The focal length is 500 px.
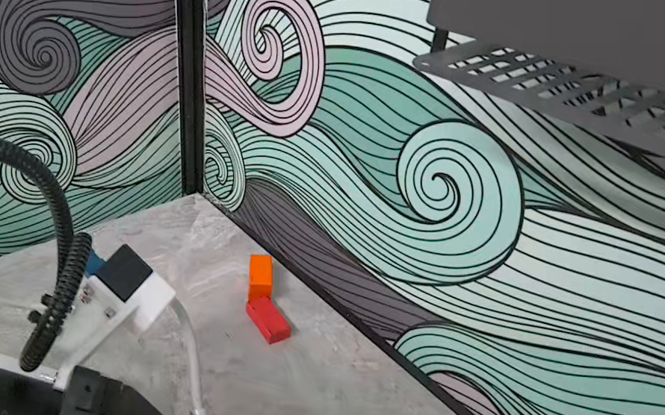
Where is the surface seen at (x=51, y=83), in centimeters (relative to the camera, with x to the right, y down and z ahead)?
(-39.7, -16.8, 66.1)

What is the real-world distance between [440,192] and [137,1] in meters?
0.493

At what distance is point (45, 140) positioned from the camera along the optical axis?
0.681m

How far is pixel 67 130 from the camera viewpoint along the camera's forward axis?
703 millimetres

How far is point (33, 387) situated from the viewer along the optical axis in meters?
0.220

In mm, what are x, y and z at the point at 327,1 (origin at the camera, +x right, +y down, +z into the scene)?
(-15, -210, 604)

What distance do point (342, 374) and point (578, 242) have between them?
0.242m

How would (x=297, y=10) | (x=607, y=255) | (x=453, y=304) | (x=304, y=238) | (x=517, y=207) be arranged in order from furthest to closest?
(x=304, y=238) → (x=297, y=10) → (x=453, y=304) → (x=517, y=207) → (x=607, y=255)

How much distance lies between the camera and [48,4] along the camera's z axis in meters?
0.623

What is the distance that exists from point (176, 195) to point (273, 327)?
408mm

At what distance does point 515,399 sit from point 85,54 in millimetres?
669

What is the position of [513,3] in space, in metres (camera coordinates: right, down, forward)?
(0.084, -0.094, 0.301)

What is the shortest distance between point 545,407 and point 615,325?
105 millimetres

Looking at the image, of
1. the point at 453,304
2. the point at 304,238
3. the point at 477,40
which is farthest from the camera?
the point at 304,238

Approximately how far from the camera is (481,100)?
511 millimetres

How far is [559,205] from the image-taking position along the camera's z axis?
1.581ft

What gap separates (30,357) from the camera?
0.738 ft

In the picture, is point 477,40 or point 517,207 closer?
point 477,40

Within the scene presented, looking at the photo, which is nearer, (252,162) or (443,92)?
(443,92)

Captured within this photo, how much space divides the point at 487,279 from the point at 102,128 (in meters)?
0.571

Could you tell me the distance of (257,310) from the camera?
0.605 meters

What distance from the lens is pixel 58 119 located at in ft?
2.249

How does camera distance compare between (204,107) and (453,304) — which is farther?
(204,107)
